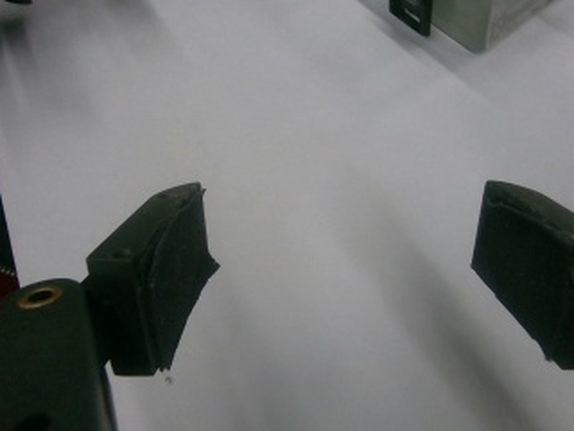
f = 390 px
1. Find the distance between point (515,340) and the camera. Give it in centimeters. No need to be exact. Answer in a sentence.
The distance from the camera to point (515,340) is 12cm.
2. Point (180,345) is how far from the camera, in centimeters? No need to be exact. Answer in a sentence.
Point (180,345) appears at a camera distance of 16cm.
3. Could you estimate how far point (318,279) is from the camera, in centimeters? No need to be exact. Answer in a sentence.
Measured from the camera, point (318,279) is 15cm away.
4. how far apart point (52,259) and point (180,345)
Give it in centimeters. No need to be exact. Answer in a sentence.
The segment joining point (52,259) and point (180,345) has a length of 9cm.
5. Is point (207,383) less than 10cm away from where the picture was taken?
no
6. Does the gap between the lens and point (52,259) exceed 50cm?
no
